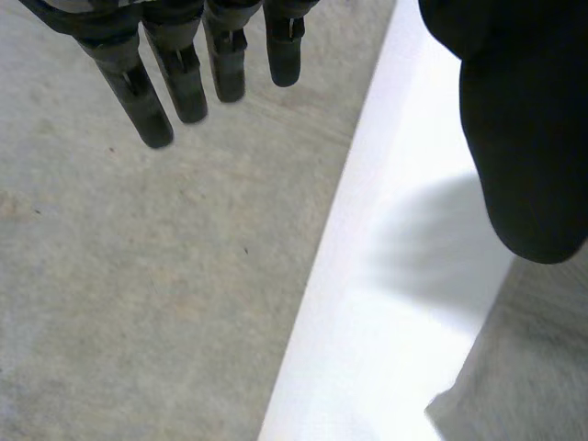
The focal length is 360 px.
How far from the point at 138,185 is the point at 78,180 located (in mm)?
76

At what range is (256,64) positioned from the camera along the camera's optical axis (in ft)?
1.740

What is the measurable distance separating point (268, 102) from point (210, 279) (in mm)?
271

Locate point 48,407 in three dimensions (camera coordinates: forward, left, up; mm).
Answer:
(462, 319, -238)

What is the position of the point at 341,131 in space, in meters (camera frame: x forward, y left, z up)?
(0.552, -0.071, 0.141)

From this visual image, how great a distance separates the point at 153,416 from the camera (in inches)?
19.17

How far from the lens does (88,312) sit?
47.5cm

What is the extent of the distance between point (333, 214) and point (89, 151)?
0.344 m

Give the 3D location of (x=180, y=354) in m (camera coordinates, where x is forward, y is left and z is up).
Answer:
(0.496, 0.158, -0.181)

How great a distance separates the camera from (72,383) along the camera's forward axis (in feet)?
1.538

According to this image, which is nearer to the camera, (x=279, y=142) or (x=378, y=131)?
(x=378, y=131)

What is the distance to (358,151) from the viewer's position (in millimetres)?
494

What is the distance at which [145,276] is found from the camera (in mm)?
491

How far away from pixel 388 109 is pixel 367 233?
162mm

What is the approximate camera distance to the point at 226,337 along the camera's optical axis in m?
0.509

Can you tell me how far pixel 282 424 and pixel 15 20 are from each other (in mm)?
614

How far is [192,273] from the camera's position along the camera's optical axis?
1.650 ft

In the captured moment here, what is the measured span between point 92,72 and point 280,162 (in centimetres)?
28.3

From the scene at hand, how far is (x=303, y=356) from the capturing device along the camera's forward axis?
426 mm

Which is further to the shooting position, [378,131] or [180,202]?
[180,202]
